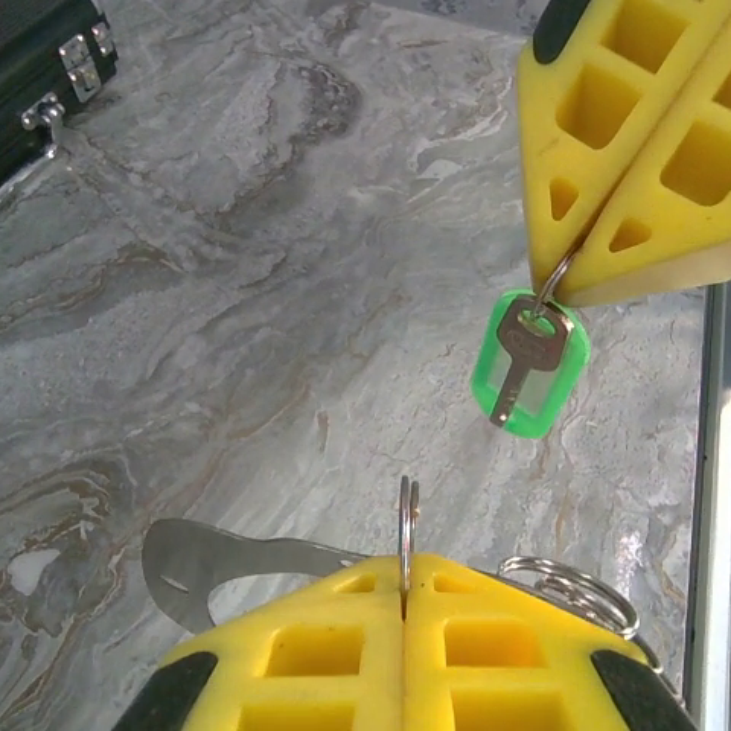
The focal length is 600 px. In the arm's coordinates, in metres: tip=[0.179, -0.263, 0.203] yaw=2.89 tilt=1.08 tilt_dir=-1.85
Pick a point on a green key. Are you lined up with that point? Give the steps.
Green key: pixel (533, 354)
Going straight down, the gripper lands at: (373, 723)
Error right in the image ≈ 0.026 m
Error up in the image ≈ 0.044 m
Image right, in the arm's axes = (cos(yaw), sin(yaw)) = (cos(2.89), sin(2.89)) = (-0.969, 0.249)
Image up, in the arm's axes = (-sin(yaw), cos(yaw)) = (-0.249, -0.969)
Move = error right · image right + error up · image up = 0.026 · (-0.969, 0.249) + 0.044 · (-0.249, -0.969) = (-0.036, -0.036) m
Target = tip + move = (0.179, -0.263) + (-0.036, -0.036) = (0.143, -0.299) m
Length of the move = √((-0.036)² + (-0.036)²) = 0.051 m
Lined up (within 0.02 m)? 0.051 ≥ 0.02, so no
